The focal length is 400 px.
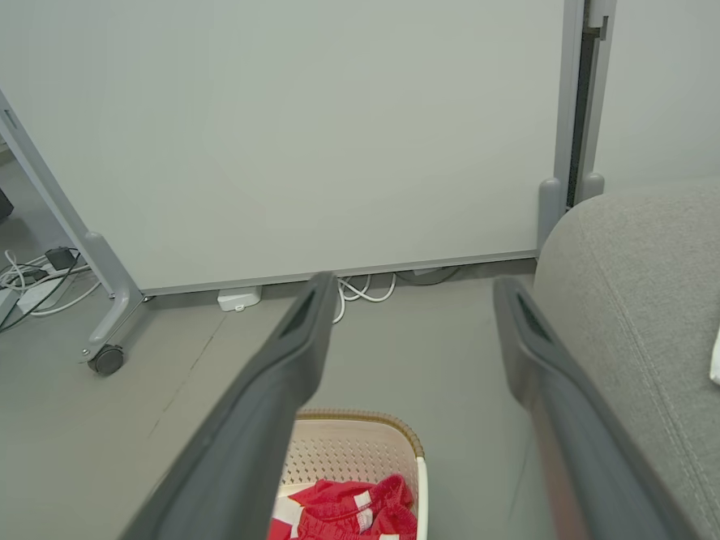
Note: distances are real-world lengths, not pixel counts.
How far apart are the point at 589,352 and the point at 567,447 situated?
1.000 ft

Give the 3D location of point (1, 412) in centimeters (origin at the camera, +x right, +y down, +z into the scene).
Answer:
(-74.0, 29.4, 89.0)

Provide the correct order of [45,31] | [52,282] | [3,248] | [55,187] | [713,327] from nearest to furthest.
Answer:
[713,327] → [45,31] → [55,187] → [52,282] → [3,248]

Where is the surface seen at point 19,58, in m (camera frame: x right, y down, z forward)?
(-0.568, -0.354, 0.707)

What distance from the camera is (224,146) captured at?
75.3 centimetres

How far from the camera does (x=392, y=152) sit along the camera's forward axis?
2.336 ft

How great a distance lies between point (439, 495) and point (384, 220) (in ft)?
1.624

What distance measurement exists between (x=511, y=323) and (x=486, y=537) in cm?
53.4

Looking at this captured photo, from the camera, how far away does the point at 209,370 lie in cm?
84.6

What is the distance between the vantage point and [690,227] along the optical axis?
1.064ft

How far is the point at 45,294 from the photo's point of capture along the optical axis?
4.032 feet

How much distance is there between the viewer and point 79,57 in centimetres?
69.3

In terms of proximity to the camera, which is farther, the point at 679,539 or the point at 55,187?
the point at 55,187

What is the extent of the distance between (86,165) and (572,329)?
89.8cm

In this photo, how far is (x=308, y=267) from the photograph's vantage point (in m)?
0.897

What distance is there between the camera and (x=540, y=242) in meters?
0.782

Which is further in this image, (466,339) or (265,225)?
(265,225)

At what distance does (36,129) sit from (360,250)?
636 mm

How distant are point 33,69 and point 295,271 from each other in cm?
56.8

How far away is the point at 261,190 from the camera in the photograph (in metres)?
0.799

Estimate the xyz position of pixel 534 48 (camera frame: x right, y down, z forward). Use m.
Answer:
(0.271, -0.349, 0.577)

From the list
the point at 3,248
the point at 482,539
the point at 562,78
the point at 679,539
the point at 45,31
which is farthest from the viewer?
the point at 3,248

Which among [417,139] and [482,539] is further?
[417,139]
